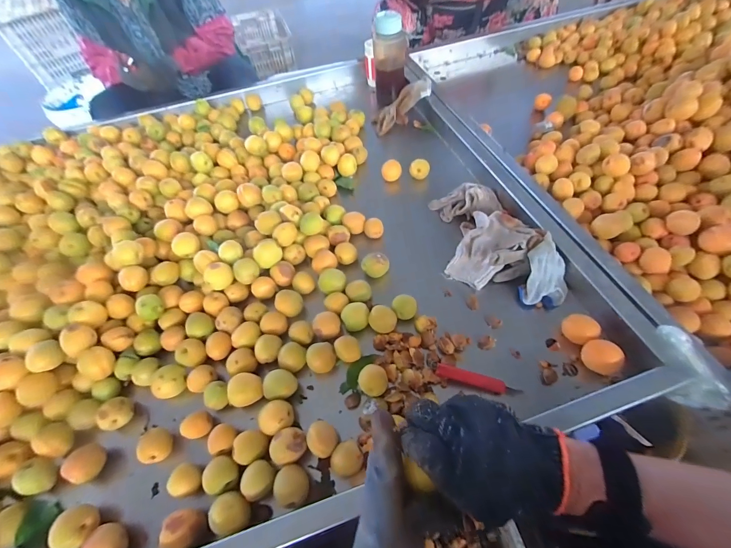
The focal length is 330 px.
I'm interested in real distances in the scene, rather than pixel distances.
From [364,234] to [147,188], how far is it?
479 mm

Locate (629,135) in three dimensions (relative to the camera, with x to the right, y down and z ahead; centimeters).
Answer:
(57.0, -29.9, 70.9)

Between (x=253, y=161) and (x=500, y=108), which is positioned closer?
(x=253, y=161)

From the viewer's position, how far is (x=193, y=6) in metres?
1.038

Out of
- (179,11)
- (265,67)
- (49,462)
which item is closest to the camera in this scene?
(49,462)

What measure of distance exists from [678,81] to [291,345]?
1.027m

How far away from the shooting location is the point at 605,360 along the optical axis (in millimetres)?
442

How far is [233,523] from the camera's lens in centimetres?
37.4

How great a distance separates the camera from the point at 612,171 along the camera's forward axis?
0.615 m

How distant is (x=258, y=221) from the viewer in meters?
0.604

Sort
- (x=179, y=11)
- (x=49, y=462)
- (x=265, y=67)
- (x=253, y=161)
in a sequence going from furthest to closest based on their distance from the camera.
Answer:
1. (x=265, y=67)
2. (x=179, y=11)
3. (x=253, y=161)
4. (x=49, y=462)

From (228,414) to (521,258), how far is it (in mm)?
513

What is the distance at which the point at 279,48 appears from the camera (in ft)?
5.957

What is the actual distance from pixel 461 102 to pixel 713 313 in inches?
37.50

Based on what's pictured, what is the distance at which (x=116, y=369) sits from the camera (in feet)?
1.643

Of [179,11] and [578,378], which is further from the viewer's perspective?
[179,11]

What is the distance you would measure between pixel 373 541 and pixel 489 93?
130.1cm

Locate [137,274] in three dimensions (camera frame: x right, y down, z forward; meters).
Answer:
(-0.391, 0.001, 0.563)

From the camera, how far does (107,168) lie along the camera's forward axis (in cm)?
74.5

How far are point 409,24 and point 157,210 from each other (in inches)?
49.39

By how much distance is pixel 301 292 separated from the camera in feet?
1.867

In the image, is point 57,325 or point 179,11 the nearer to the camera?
point 57,325

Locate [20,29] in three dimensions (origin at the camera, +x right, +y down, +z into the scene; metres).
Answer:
(-1.512, -1.070, 1.438)
